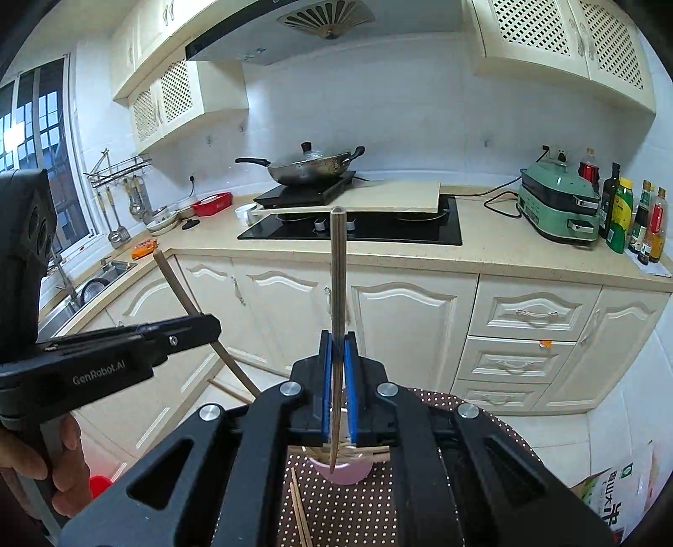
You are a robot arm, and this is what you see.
Operator: Compute the norm of the vector from the wok at (311, 168) to the pink cup at (343, 473). [cm]
Robot: 79.9
Operator: What's farther from the viewpoint: the black hob at (358, 229) or the pink cup at (343, 473)?
Robot: black hob
Operator: how far the kitchen counter at (483, 256) from the black hob at (358, 229)
[cm]
Robot: 36.8
Operator: depth check: point (276, 62) vs the kitchen counter at (483, 256), which is farther
Robot: point (276, 62)
Operator: Estimate depth: the wok at (311, 168). [cm]
Robot: 78.6
Operator: From where the camera is, is point (349, 120) the more distant one compared to point (234, 151)? (yes/no)
Robot: No.
